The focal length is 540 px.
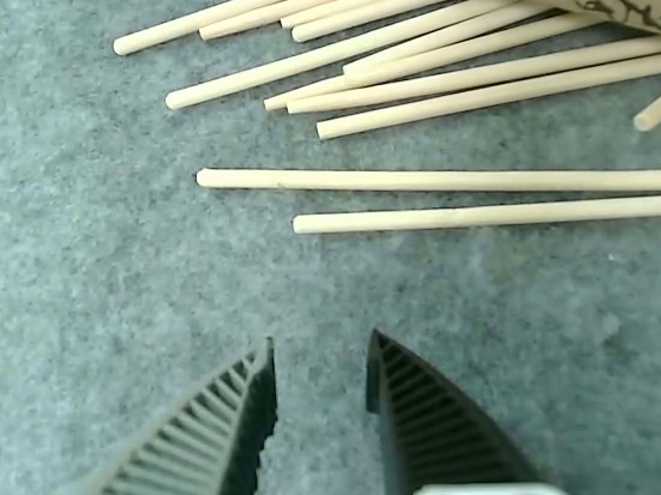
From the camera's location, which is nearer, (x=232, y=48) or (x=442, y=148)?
(x=442, y=148)

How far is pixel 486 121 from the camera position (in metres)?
0.17

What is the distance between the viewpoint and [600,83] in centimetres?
16.9

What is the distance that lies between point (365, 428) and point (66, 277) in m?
0.11

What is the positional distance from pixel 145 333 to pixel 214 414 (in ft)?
0.25

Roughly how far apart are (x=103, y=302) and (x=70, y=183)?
45 millimetres

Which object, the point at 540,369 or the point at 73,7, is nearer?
the point at 540,369

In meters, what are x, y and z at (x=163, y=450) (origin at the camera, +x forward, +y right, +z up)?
(0.091, -0.028, -0.034)

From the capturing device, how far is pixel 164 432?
0.312 feet

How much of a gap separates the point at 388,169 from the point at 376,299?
42 millimetres

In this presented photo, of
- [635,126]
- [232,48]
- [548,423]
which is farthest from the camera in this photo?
[232,48]

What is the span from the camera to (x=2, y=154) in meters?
0.20

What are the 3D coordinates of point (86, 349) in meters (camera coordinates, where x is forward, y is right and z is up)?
(0.169, -0.076, -0.032)

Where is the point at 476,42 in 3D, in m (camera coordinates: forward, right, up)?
(0.177, 0.047, 0.066)

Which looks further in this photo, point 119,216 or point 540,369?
point 119,216

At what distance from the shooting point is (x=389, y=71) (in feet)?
0.58

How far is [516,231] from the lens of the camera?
161 millimetres

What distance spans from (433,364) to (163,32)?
0.15m

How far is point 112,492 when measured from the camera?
82mm

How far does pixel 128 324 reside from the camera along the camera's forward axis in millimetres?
170

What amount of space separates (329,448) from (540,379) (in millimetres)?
62

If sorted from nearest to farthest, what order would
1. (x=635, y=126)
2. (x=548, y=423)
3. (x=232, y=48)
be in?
(x=548, y=423) → (x=635, y=126) → (x=232, y=48)

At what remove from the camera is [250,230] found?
17.3 cm
